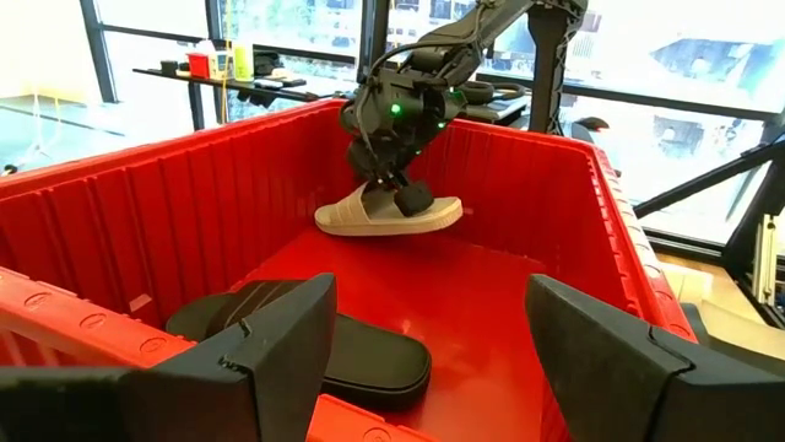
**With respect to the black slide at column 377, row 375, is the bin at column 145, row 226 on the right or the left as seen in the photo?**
left

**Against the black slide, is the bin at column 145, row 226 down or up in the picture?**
up

